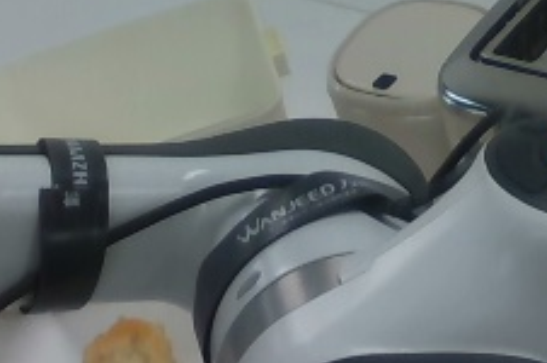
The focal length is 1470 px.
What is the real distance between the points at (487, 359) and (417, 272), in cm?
3.5
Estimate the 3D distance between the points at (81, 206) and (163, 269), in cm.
4.6
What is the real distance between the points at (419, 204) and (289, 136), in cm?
5.7
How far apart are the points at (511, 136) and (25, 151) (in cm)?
18.2
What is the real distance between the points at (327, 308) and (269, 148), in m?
0.101
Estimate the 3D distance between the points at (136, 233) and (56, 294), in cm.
3.7
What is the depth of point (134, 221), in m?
0.549
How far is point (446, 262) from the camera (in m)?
0.475
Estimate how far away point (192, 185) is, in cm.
55.8
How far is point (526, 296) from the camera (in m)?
0.468
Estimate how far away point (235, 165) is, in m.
0.563
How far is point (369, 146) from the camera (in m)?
0.579
